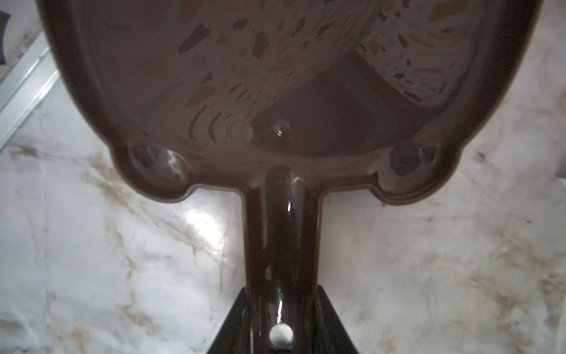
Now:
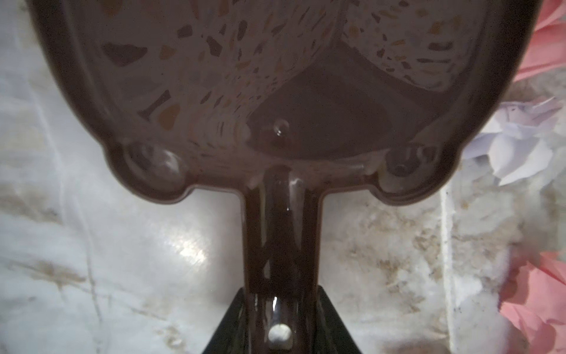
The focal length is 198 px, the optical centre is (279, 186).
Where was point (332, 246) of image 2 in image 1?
[455, 269]
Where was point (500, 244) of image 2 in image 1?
out of view
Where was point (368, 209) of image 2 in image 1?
[502, 240]
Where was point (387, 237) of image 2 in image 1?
[513, 272]
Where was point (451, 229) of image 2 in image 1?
out of view
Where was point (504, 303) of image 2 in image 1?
out of view
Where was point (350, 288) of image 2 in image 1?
[461, 315]
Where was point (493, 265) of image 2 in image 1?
out of view
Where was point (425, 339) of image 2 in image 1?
out of view
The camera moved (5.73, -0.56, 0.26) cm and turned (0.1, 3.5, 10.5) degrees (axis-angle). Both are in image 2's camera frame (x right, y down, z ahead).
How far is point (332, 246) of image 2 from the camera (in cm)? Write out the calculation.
Same point in image 1: (455, 269)
Lens distortion: small, but non-square pixels can throw off triangulation
Estimated depth: about 9.6 cm
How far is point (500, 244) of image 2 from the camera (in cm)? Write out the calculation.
Same point in image 1: out of view, so can't triangulate
Estimated depth: about 10.5 cm
